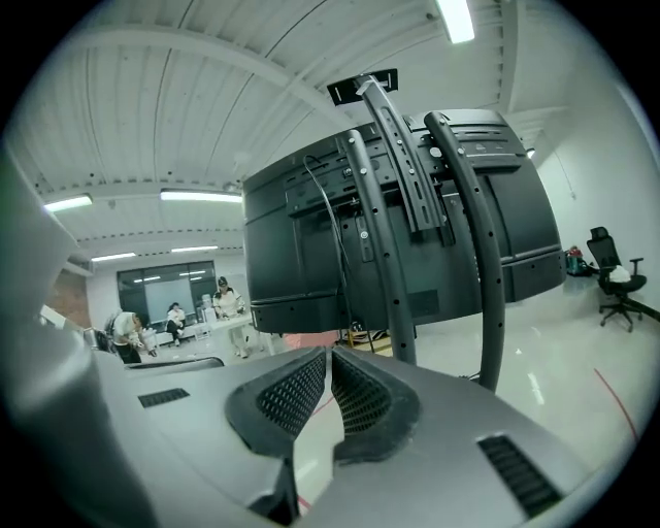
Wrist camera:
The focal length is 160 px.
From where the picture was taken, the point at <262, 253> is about 55 centimeters away.
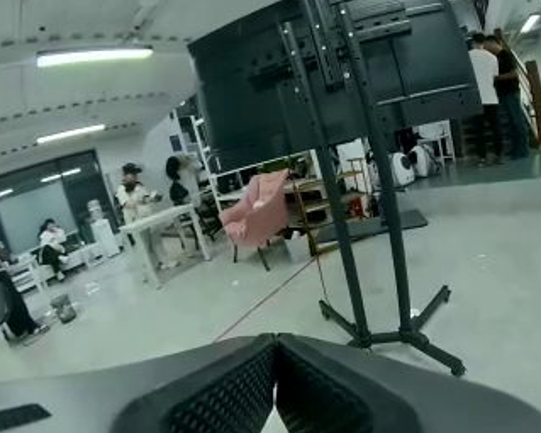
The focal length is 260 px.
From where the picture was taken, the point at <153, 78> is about 376 centimeters away.
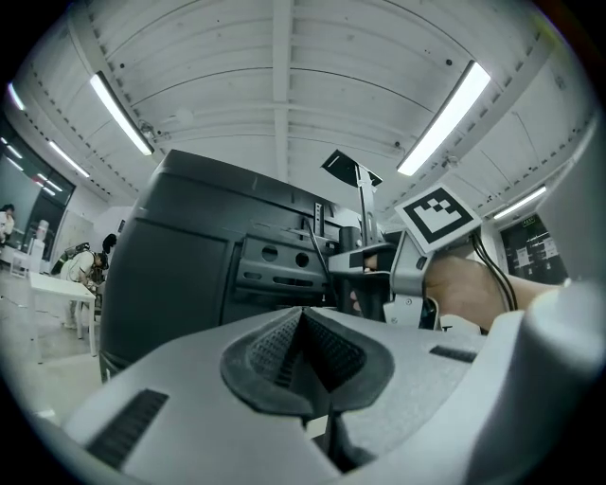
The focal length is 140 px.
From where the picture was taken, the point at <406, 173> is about 121 centimeters away.
